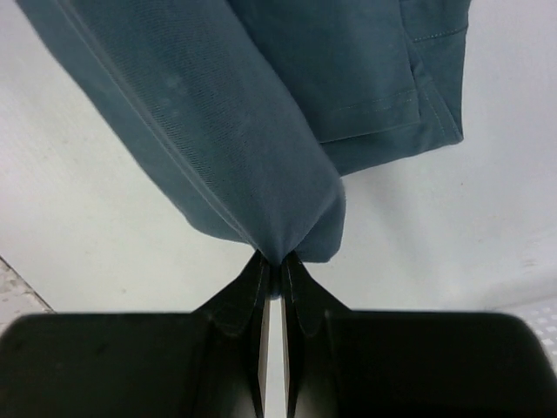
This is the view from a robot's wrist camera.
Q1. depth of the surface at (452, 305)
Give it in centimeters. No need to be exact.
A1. About 33 centimeters from the camera.

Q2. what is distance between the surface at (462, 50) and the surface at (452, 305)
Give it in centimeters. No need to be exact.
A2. Looks like 23 centimeters.

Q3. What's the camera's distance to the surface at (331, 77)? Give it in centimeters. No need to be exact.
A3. Roughly 24 centimeters.

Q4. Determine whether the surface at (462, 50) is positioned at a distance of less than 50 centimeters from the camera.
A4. Yes.

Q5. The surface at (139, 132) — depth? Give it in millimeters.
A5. 268 millimeters or so.

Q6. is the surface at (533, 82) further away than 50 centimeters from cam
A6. No.

